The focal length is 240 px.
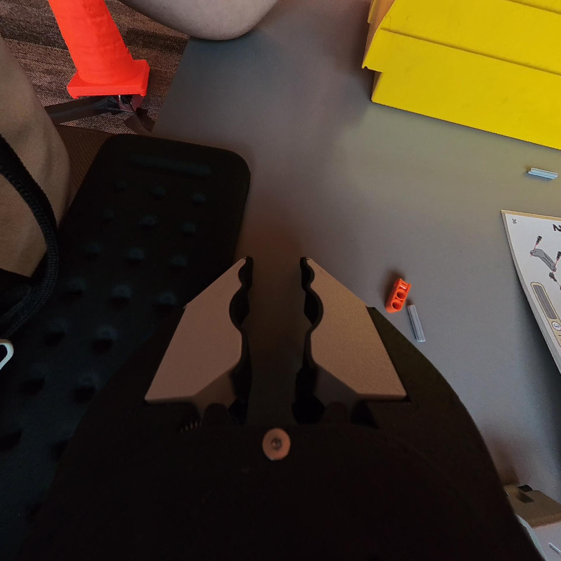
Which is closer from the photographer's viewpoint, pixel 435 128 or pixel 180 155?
pixel 180 155

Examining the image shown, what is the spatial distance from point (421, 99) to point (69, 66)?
163.7cm

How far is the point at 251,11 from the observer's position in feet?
0.656

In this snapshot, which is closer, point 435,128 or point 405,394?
point 405,394

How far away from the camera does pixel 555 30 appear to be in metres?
0.143

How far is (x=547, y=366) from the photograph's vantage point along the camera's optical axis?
0.499 feet

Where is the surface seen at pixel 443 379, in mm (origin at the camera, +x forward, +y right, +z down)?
(68, 47, 28)

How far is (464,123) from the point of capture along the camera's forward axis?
208mm

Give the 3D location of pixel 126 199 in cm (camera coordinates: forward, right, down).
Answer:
(14.0, -9.1, -4.8)

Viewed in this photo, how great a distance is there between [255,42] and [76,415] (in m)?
0.315

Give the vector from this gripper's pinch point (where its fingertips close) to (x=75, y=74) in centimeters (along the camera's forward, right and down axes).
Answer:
(83.0, -85.5, -84.9)

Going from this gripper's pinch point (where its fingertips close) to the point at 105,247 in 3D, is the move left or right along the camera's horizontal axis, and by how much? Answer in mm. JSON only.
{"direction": "left", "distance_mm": 94}

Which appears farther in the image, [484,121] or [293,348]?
[484,121]

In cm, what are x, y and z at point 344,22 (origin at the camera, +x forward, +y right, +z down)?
(24.3, 6.6, -26.7)

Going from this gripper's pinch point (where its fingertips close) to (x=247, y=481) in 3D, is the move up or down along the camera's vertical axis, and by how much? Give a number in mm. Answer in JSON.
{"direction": "down", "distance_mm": 52}

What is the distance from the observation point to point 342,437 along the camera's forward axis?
0.051 m

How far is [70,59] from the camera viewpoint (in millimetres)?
1101

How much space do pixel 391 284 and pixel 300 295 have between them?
64mm

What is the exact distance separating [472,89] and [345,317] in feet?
0.736

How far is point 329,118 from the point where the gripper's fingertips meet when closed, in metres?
0.141

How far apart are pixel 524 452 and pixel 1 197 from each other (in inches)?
11.88

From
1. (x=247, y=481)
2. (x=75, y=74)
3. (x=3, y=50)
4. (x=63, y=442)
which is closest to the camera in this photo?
(x=247, y=481)

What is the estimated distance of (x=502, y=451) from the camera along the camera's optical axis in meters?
0.134

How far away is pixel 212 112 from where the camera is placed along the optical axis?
192 mm

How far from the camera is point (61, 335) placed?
0.114m

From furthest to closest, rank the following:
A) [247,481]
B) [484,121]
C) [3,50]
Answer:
[484,121] > [3,50] > [247,481]

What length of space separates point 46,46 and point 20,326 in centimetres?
180.5
